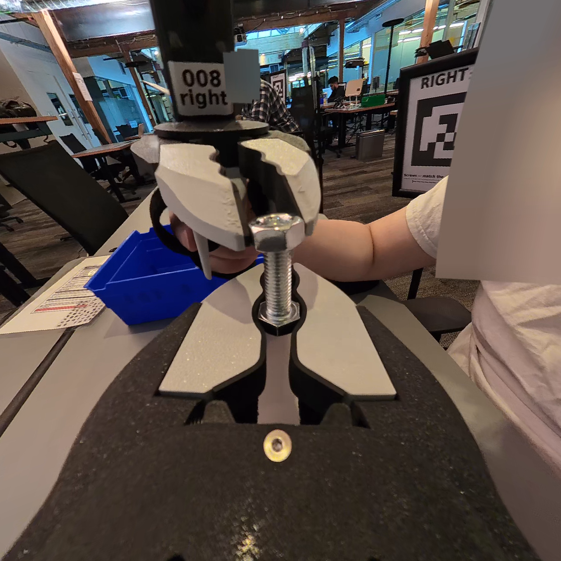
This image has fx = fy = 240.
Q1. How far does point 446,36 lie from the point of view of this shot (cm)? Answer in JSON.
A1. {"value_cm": 478.5}

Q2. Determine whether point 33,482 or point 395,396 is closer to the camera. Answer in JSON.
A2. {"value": "point 395,396"}

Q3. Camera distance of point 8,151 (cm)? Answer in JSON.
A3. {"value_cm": 435.9}

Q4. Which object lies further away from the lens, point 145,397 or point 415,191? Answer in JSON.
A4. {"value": "point 415,191"}

